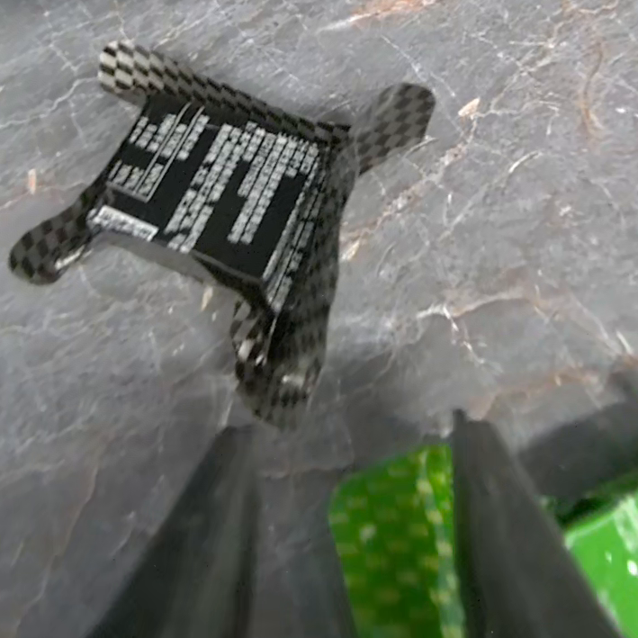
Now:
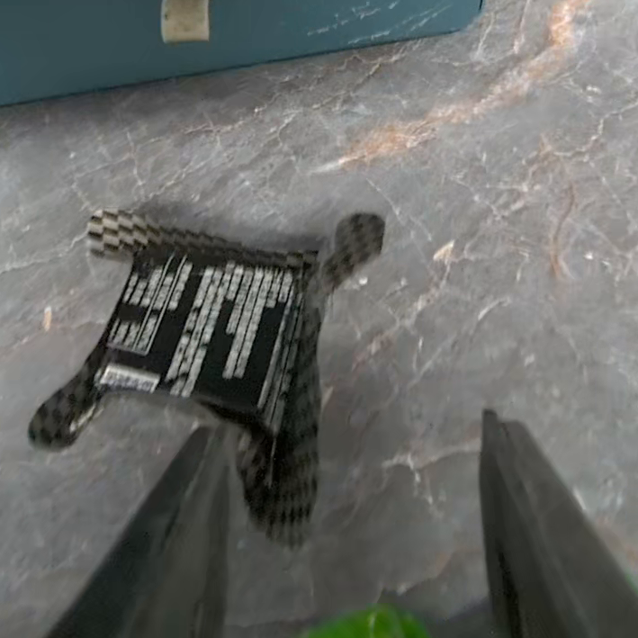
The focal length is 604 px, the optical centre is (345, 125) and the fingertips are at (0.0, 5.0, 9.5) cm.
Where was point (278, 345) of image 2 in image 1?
[293, 219]
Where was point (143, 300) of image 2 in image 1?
[151, 144]
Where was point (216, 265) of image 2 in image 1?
[235, 123]
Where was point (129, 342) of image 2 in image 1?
[130, 185]
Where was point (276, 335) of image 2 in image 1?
[292, 207]
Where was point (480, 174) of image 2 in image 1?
[504, 31]
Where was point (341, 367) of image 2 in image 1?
[366, 222]
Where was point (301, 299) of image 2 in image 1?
[324, 176]
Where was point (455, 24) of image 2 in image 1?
out of view
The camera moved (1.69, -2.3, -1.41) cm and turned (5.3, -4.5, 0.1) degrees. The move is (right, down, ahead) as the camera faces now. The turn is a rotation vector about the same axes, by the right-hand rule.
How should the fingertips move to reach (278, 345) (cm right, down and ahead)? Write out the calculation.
In image 1: (293, 219)
Lens distortion: small, but non-square pixels can throw off triangulation
Depth ≈ 14.3 cm
Right of the camera ≈ -1.6 cm
Down from the camera ≈ 4.9 cm
Offset = (right, down, depth) - fingertips = (-1.6, 4.9, 14.3) - (0.0, 5.0, 9.5) = (-1.6, -0.1, 4.8) cm
Is that point where the fingertips would close? no
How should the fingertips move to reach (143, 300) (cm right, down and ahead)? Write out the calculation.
In image 1: (151, 144)
Lens distortion: small, but non-square pixels can throw off triangulation
Depth ≈ 14.9 cm
Right of the camera ≈ -5.0 cm
Down from the camera ≈ 4.0 cm
Offset = (right, down, depth) - fingertips = (-5.0, 4.0, 14.9) - (0.0, 5.0, 9.5) = (-5.0, -1.0, 5.4) cm
Is that point where the fingertips would close? no
